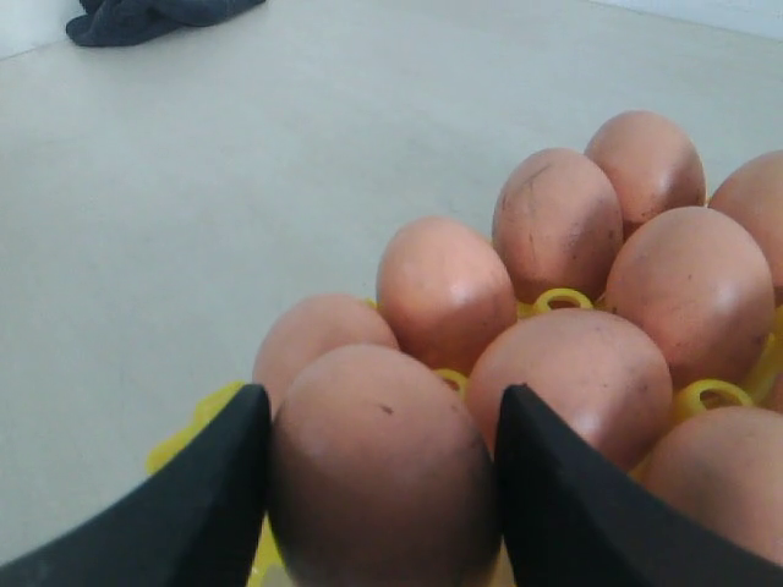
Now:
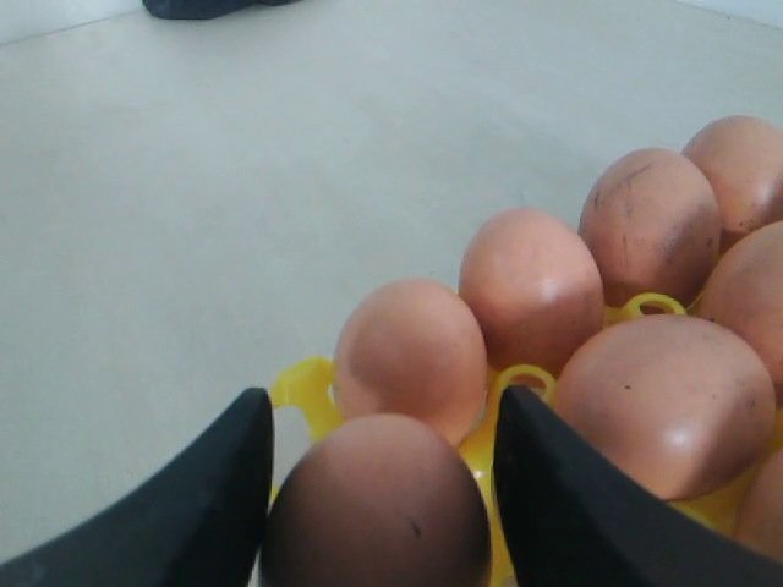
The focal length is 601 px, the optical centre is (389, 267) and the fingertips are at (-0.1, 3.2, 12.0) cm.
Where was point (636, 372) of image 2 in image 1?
[533, 367]
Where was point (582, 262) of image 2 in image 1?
[488, 264]
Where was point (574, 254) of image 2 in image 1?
[480, 258]
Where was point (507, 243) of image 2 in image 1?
[415, 252]
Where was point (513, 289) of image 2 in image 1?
[423, 295]
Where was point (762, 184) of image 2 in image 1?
[660, 174]
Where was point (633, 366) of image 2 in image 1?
[530, 362]
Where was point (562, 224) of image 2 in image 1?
[468, 229]
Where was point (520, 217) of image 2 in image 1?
[428, 224]
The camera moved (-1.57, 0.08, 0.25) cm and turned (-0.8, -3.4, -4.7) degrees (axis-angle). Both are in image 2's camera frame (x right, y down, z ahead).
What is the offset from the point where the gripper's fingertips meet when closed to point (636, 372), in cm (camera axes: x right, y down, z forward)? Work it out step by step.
Match in image 1: (533, 367)
Lens distortion: small
Without the rotation = (533, 367) rotated by (0.8, 3.4, 4.7) degrees = (562, 373)
Parallax in x = 562 - 636 = -74 px
Pixels from centre = 562 - 389 = 173 px
Depth = (focal length * move right - pixels from centre * move ahead) / parallax = (601 * (-1.57) - 173 * 0.25) / (-74) = (-943.57 - 43.25) / (-74) = -986.82 / (-74) = 13.3 cm
Right of the camera = (x - centre x) * depth / focal length = (636 - 389) * 13.3 / 601 = 5.5 cm
Down from the camera = (y - centre y) * depth / focal length = (372 - 267) * 13.3 / 601 = 2.3 cm
Offset = (right, down, depth) - fingertips = (5.5, 2.3, 13.3) - (-0.1, 3.2, 12.0) = (5.6, -0.9, 1.3) cm
Between the fingers? no
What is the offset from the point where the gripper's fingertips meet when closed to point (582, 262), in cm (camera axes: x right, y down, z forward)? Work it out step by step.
Match in image 1: (488, 264)
Lens distortion: small
Without the rotation = (488, 264) rotated by (0.8, 3.4, 4.7) degrees = (525, 265)
Parallax in x = 525 - 582 = -57 px
Pixels from centre = 525 - 389 = 136 px
Depth = (focal length * move right - pixels from centre * move ahead) / parallax = (601 * (-1.57) - 136 * 0.25) / (-57) = (-943.57 - 34) / (-57) = -977.57 / (-57) = 17.2 cm
Right of the camera = (x - centre x) * depth / focal length = (582 - 389) * 17.2 / 601 = 5.5 cm
Down from the camera = (y - centre y) * depth / focal length = (262 - 267) * 17.2 / 601 = -0.1 cm
Offset = (right, down, depth) - fingertips = (5.5, -0.1, 17.2) - (-0.1, 3.2, 12.0) = (5.6, -3.3, 5.2) cm
Between the fingers? no
